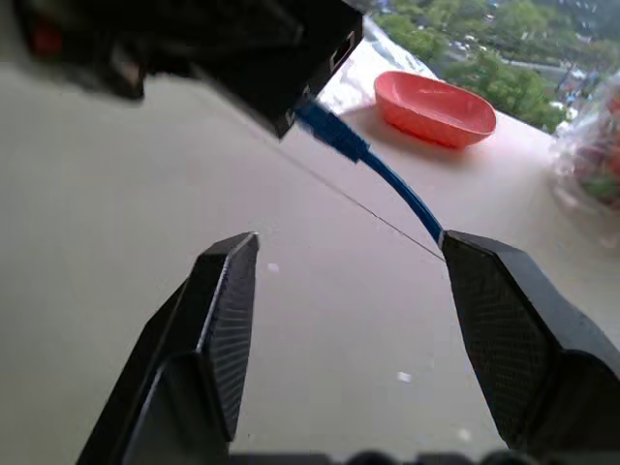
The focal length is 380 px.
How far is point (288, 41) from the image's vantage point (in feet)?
0.385

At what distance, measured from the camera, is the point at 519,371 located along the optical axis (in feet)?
0.215

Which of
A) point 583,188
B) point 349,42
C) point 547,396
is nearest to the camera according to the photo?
point 547,396

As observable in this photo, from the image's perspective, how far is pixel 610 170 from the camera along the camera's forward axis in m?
0.398

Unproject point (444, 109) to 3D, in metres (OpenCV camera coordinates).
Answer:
(0.199, -0.176, 0.546)

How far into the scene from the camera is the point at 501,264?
0.244 feet

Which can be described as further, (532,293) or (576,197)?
(576,197)

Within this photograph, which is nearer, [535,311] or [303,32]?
[535,311]

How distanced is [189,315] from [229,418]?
0.065ft

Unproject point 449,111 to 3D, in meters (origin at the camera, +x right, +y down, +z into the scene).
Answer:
(0.205, -0.172, 0.542)

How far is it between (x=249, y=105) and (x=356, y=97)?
0.410 m

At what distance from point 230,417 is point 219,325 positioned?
17 millimetres

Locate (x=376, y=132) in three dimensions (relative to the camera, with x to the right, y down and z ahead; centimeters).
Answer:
(8.3, -11.7, 44.6)

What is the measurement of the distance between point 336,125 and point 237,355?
0.073 metres

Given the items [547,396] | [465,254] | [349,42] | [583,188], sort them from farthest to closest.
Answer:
[583,188] > [349,42] > [465,254] > [547,396]

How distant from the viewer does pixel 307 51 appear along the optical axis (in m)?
0.117

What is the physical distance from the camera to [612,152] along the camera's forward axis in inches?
15.49

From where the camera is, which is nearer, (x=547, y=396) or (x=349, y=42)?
(x=547, y=396)

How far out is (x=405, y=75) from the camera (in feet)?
1.796

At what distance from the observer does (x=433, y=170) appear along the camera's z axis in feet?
1.360

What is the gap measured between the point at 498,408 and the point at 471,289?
2.4 cm

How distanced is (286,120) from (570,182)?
45.1 centimetres

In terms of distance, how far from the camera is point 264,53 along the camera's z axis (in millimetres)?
118
